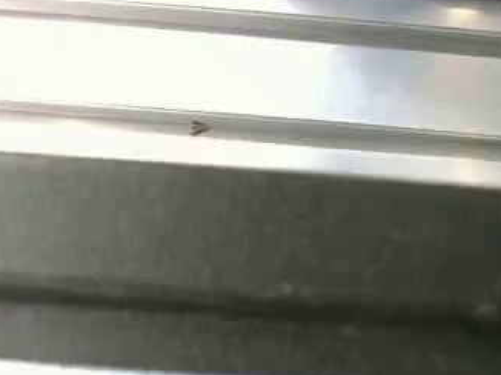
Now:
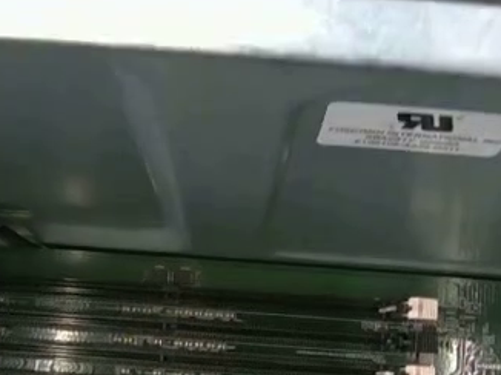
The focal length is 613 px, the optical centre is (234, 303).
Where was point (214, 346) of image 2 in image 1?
out of view
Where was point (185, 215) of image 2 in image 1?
hidden
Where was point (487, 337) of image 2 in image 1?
out of view
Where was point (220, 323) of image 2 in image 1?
out of view
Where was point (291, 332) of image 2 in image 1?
out of view
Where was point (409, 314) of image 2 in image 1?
out of view
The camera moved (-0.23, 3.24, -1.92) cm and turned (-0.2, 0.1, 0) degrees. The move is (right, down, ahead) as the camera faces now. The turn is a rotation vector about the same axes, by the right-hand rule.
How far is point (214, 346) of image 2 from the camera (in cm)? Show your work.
Same point in image 1: out of view, so can't triangulate
Estimated depth ≈ 19.9 cm
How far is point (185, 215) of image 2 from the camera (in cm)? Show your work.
Same point in image 1: hidden, so can't triangulate
Estimated depth ≈ 16.0 cm
